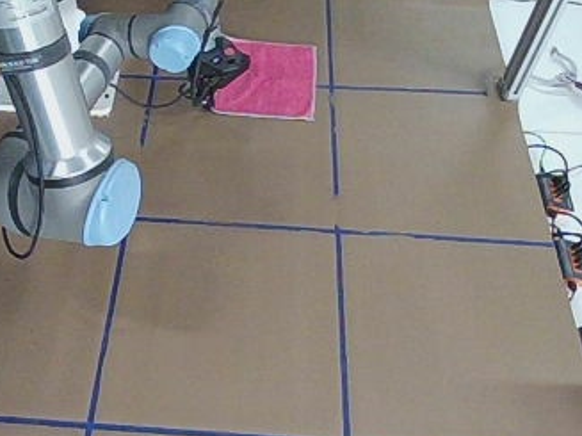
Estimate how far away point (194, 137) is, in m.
1.371
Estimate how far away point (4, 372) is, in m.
1.072
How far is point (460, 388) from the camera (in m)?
1.058
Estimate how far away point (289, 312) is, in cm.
113.4
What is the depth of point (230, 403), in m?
1.041
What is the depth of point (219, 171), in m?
1.317
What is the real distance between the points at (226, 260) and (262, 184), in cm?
19.9
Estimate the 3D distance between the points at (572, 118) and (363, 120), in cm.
54.9
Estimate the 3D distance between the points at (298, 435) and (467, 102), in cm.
85.2
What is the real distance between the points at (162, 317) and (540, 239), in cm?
71.2
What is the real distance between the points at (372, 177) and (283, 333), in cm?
39.9
